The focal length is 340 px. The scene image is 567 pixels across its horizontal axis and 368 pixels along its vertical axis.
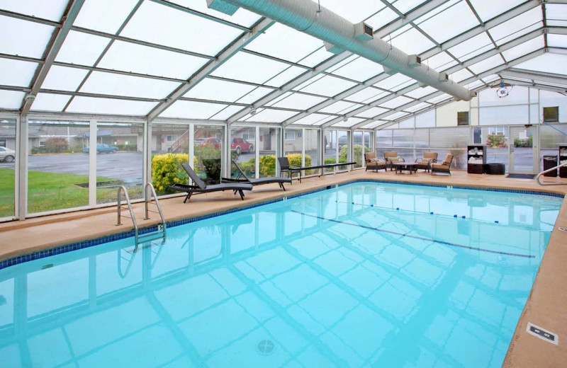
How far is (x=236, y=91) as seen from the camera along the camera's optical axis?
7895mm

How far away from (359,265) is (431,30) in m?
5.99

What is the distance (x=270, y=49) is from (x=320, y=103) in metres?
4.44

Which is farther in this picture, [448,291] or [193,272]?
[193,272]

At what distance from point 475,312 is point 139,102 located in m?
6.84

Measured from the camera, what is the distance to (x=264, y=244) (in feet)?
18.2

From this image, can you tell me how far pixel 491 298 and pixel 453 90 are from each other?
29.0 feet

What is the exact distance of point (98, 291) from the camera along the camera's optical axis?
3.79 m

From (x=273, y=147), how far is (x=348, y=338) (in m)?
9.52

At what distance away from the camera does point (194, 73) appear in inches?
257

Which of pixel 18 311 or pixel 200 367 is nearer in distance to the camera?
pixel 200 367

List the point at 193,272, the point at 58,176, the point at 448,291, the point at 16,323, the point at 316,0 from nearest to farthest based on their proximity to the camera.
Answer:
the point at 16,323 < the point at 448,291 < the point at 193,272 < the point at 316,0 < the point at 58,176

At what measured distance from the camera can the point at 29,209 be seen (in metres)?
6.34

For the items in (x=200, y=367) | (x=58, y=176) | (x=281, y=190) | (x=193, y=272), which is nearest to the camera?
(x=200, y=367)

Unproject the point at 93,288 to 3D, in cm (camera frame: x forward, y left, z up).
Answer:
(389, 218, -120)

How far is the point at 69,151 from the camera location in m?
6.83

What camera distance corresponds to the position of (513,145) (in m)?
14.0

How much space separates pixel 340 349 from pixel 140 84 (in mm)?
5826

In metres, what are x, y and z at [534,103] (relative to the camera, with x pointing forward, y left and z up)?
(13.42, -9.96, 3.20)

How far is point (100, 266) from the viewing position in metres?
4.59

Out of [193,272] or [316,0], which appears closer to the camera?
[193,272]

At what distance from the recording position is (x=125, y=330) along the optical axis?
296 cm

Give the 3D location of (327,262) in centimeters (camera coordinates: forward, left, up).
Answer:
(461, -59, -108)
